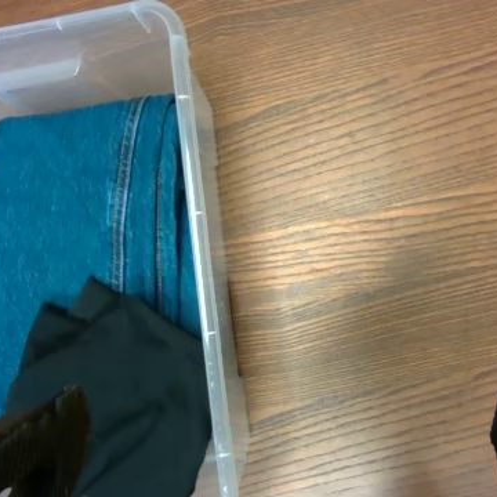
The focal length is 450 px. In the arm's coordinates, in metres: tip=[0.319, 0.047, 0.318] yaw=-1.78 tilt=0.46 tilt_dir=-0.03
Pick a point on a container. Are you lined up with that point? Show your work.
Container: pixel (102, 55)
Where the gripper would land: (322, 291)
Error right in the image ~ -0.170 m
Error up in the image ~ 0.187 m
Image right, in the arm's axes = (cos(yaw), sin(yaw)) = (cos(-1.78), sin(-1.78)) = (-0.208, -0.978)
Image up, in the arm's axes = (-sin(yaw), cos(yaw)) = (0.978, -0.208)
Move = error right * image right + error up * image up = -0.170 * (-0.208, -0.978) + 0.187 * (0.978, -0.208) = (0.218, 0.127) m
New position = tip + move = (0.319, 0.047) + (0.218, 0.127) = (0.537, 0.174) m
Length of the move = sqrt(0.218**2 + 0.127**2) = 0.252 m
Lined up (within 0.02 m)? 0.252 >= 0.02, so no
